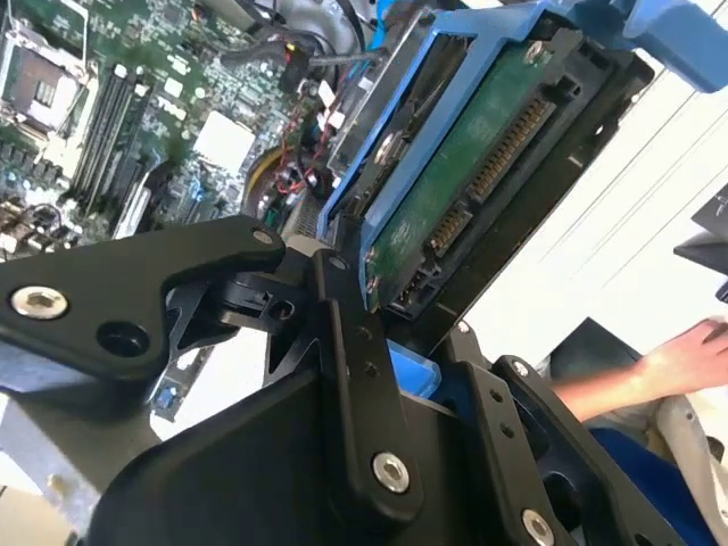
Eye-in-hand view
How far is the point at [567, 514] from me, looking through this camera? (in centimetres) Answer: 9.4 centimetres
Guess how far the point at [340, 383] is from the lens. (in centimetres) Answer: 7.7 centimetres
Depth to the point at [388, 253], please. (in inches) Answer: 5.0 inches
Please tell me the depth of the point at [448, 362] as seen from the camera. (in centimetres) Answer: 11.3 centimetres
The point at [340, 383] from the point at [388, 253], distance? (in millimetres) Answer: 56 millimetres
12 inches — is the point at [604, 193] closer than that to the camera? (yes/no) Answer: no
